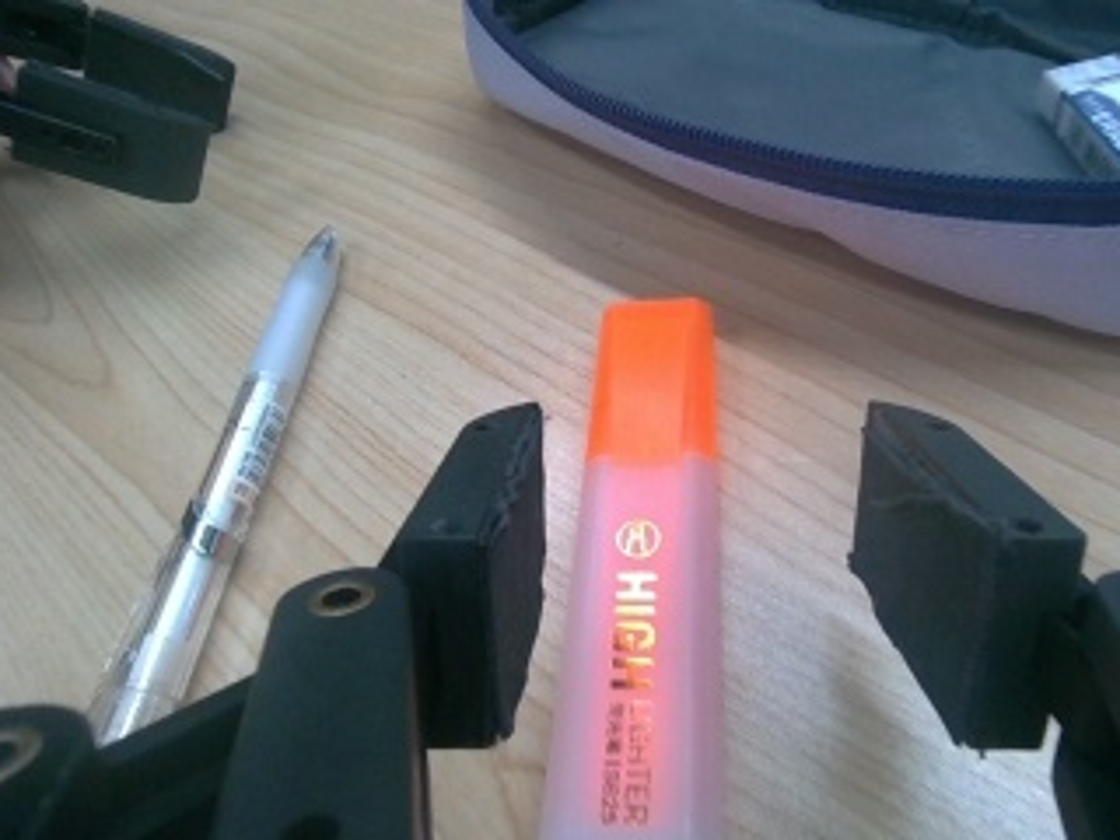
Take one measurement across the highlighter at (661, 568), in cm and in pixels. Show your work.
Actual span ≈ 2.4 cm
Endpoints: (575, 568), (719, 568)
Span in pixels = 719 − 575 = 144 px
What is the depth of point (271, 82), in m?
0.271
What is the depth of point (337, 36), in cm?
28.5
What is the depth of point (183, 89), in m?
0.243
